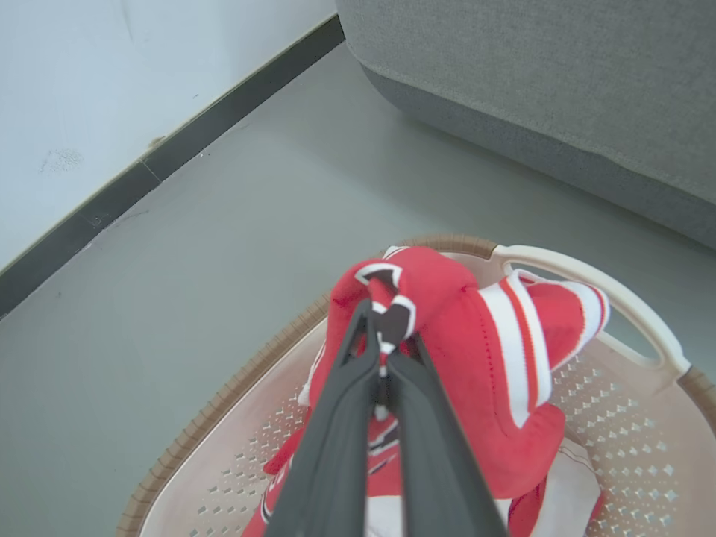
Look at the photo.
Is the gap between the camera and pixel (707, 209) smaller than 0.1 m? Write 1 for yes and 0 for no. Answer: 0
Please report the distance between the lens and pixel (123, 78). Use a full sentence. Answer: Seen from the camera, pixel (123, 78) lies at a depth of 0.492 m.
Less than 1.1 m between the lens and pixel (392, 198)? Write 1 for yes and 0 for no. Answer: 1
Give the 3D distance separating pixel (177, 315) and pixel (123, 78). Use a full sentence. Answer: Measured point to point, pixel (177, 315) and pixel (123, 78) are 0.325 m apart.
